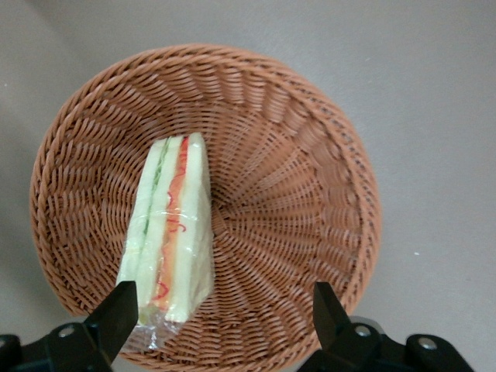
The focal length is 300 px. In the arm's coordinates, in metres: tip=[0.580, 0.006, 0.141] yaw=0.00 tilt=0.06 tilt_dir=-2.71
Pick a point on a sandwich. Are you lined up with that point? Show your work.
Sandwich: at (169, 232)
Going straight down, the gripper lands at: (243, 220)
Gap right in the image: about -0.046 m
Gap up in the image: about 0.015 m (as if seen from straight overhead; perspective puts the point's pixel below the landing spot)
Image right, in the arm's axes = (cos(yaw), sin(yaw)) = (cos(0.00), sin(0.00)) = (1.000, 0.000)
Image up, in the arm's axes = (-sin(yaw), cos(yaw)) = (0.000, 1.000)
Move = gap right * image right + gap up * image up = -0.046 * (1.000, 0.000) + 0.015 * (0.000, 1.000) = (-0.046, 0.015) m
New position = tip + move = (0.580, 0.006) + (-0.046, 0.015) = (0.534, 0.021) m
Distance to move = sqrt((-0.046)^2 + 0.015^2) = 0.048 m
Lined up (within 0.02 m)? 0.048 >= 0.02, so no
